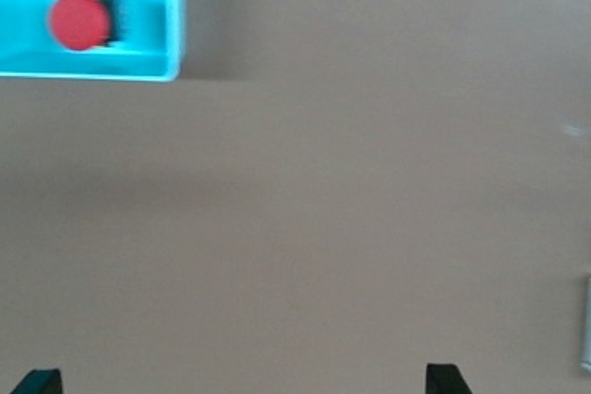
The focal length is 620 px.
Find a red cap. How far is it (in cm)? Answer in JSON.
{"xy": [80, 19], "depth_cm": 41.1}
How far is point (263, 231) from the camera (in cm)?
53.1
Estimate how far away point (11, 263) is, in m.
0.540
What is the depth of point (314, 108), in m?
0.503
